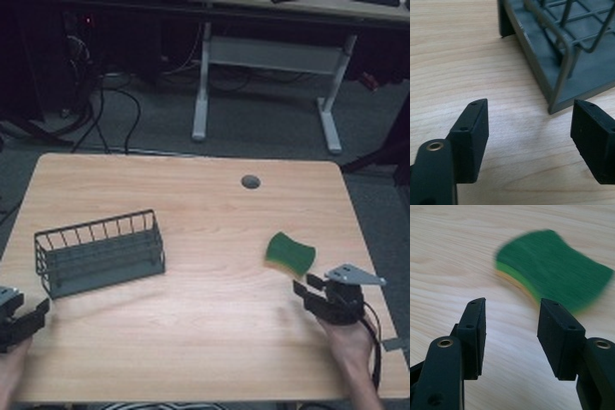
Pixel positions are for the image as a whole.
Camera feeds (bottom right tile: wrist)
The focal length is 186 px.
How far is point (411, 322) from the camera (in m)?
0.173
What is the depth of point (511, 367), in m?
0.145
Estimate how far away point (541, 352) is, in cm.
15.1
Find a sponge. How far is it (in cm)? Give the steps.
Pixel: (555, 276)
Opposite edges: (506, 244), (594, 301)
Size in the image = √((594 - 506)² + (301 - 244)²) = 105 px
Actual size ≈ 9.9 cm
Depth = focal length × actual size / size in the image = 186 × 9.9 / 105 = 17.5 cm
